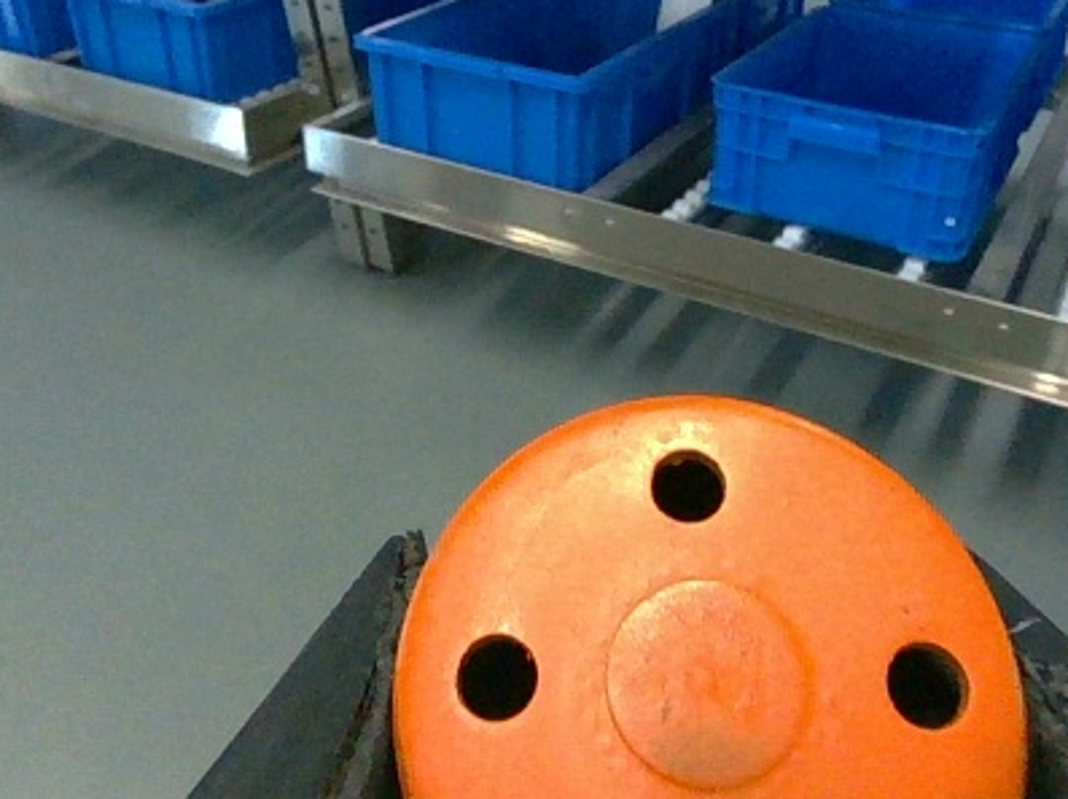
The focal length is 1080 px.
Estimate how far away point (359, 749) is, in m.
0.071
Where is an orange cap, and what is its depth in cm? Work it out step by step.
Position in the image: (708, 663)
Edges: (402, 644), (1010, 644)
Apparent size = 1010 - 402 = 608 px
Physical size ≈ 4.2 cm
Depth = focal length × physical size / apparent size = 1080 × 4.2 / 608 = 7.5 cm
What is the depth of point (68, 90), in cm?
183.0
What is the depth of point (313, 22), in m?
1.620
